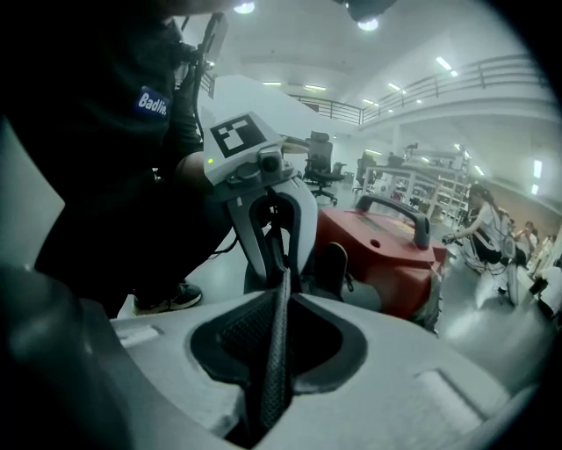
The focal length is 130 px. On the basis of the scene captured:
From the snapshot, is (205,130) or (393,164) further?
(393,164)

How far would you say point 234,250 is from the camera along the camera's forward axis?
72.9 cm

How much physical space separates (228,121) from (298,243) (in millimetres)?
163

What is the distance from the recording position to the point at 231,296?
47.7cm

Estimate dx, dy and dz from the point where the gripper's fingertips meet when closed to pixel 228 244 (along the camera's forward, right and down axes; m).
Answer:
(0.662, -0.320, 0.074)

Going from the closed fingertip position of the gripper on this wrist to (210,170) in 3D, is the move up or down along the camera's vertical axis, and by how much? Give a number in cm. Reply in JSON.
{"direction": "up", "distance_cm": 10.9}

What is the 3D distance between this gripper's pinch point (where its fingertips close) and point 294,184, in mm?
111

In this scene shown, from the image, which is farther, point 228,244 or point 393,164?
point 393,164

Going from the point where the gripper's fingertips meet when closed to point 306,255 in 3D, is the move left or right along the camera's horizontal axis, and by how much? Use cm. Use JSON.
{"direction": "right", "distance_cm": 2.9}

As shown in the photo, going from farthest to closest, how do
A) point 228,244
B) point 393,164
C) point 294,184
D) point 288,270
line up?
point 393,164 → point 228,244 → point 294,184 → point 288,270

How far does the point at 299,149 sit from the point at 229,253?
4.366 feet

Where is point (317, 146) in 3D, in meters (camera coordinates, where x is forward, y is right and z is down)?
(1.906, 0.563, -1.246)

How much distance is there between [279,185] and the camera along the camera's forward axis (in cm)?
15.0

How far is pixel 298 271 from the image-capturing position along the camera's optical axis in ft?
0.38

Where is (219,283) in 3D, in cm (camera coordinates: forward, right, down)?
(52.3, -27.5, 26.2)

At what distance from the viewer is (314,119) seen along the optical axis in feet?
10.94

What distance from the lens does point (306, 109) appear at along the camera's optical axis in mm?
3147

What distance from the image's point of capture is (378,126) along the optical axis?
132.54 inches

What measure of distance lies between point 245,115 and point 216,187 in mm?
97

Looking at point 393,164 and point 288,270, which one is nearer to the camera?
point 288,270

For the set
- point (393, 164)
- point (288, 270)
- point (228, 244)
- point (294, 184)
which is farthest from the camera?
point (393, 164)

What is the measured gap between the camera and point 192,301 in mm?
422

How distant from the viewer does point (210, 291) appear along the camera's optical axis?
48.3 cm

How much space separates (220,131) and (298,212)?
5.16 inches

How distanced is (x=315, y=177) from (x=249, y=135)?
1.77m

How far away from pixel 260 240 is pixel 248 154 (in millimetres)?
91

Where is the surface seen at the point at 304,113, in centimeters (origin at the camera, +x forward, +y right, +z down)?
(317.7, 64.1, -321.9)
